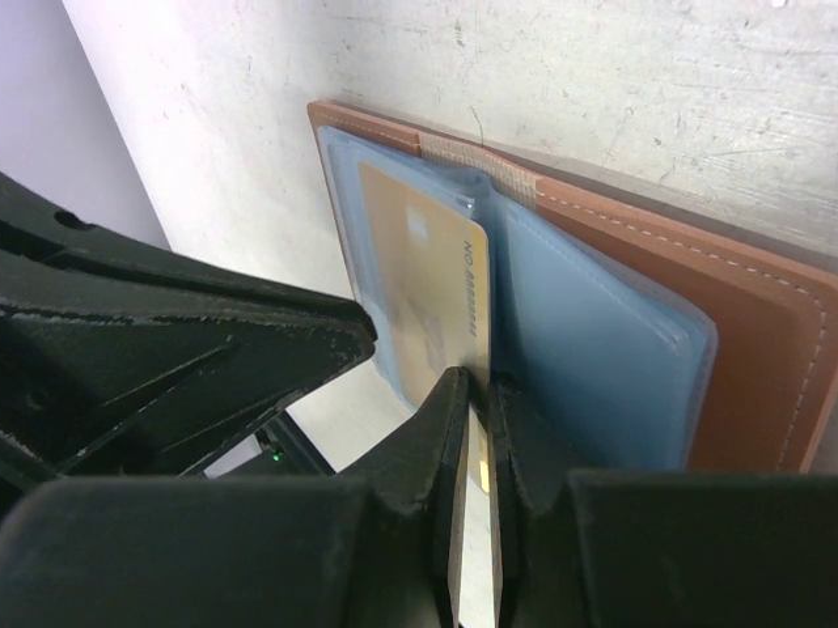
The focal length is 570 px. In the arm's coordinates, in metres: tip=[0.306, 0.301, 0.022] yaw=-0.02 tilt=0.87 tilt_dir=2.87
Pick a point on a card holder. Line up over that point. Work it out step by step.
Card holder: at (784, 308)
Spot straight below the gripper: (512, 361)
Offset right in the image ≈ 0.061 m
Offset up in the image ≈ 0.057 m
Image right, in the arm's axes = (cos(yaw), sin(yaw)) = (cos(-0.02), sin(-0.02)) = (1.000, -0.020)
Image up, in the arm's axes = (-sin(yaw), cos(yaw)) = (0.020, 1.000)
Move = offset right · image right + offset up · image up = 0.061 · (1.000, -0.020) + 0.057 · (0.020, 1.000) = (0.062, 0.056) m
New position = tip + move = (0.306, 0.301) + (0.062, 0.056) = (0.368, 0.357) m
Distance to move = √(0.062² + 0.056²) = 0.084 m
Already lined up (within 0.02 m)? 0.084 ≥ 0.02, so no
